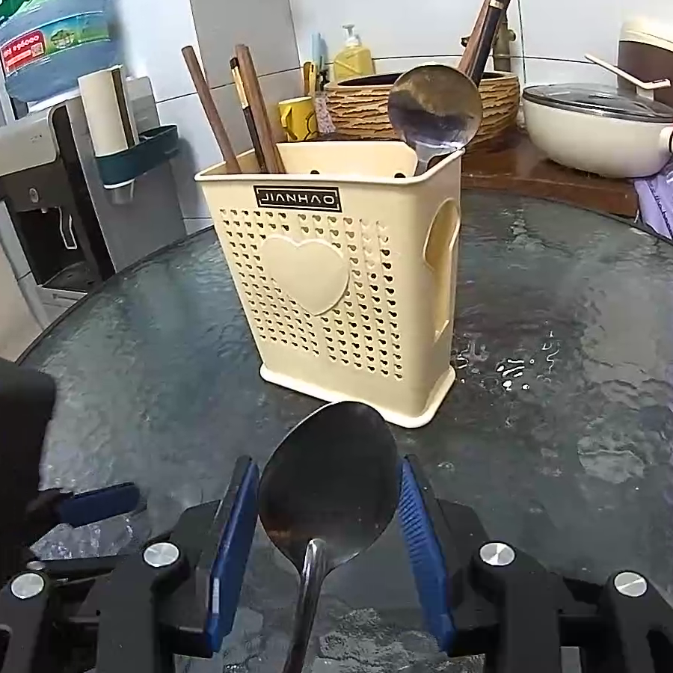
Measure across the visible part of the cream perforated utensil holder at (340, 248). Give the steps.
Actual size ~ 13.7 cm
Edges: (232, 278), (455, 286)
Apparent size = sqrt((455 - 232)**2 + (286 - 278)**2) = 223 px
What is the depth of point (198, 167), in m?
0.956
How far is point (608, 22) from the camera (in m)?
0.705
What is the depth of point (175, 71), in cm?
82.3
